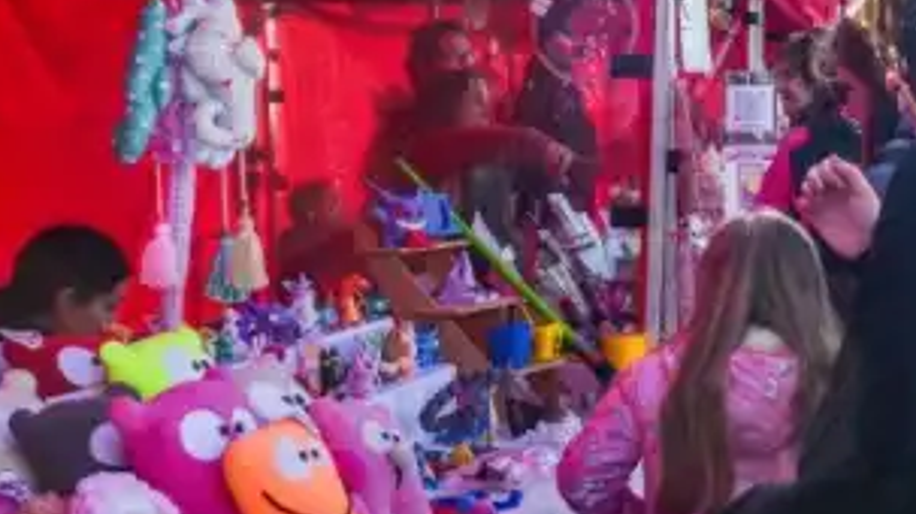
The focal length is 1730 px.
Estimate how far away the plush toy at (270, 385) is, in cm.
312.5
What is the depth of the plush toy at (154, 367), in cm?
318.9
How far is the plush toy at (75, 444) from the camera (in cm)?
289.1
